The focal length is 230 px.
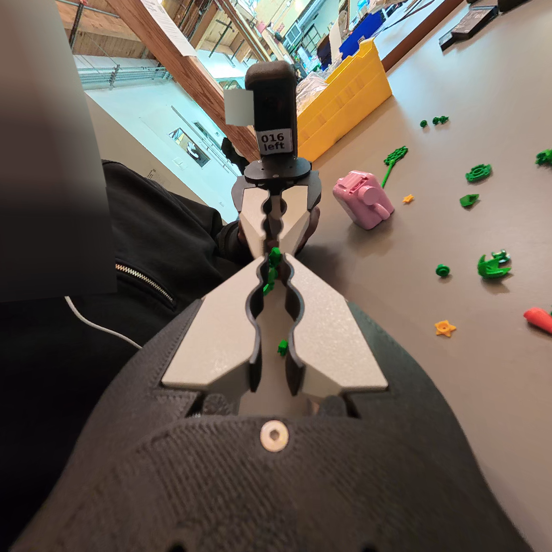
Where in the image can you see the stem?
(273, 267)

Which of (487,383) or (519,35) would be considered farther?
(519,35)

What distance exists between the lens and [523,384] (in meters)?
0.100

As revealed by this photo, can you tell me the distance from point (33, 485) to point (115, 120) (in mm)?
4633

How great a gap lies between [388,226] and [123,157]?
4762 millimetres

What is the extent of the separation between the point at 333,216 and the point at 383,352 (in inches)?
11.02

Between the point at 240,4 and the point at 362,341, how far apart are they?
740.9 centimetres

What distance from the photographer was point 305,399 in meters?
0.171

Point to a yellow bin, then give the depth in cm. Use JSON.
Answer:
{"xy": [343, 110], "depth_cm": 50.4}

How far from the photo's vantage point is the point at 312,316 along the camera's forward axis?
0.087 m

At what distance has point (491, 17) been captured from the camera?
362mm

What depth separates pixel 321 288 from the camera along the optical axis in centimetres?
10.2

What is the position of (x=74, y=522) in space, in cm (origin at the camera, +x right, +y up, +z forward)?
(-3.4, -4.1, 3.9)

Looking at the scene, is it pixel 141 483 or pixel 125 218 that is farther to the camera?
pixel 125 218

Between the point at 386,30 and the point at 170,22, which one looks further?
the point at 170,22

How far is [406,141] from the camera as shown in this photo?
0.312 meters

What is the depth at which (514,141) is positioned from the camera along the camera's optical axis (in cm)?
18.5

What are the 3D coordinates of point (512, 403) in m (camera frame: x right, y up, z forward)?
(0.101, -0.054, 0.098)

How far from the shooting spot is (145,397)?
0.061 m
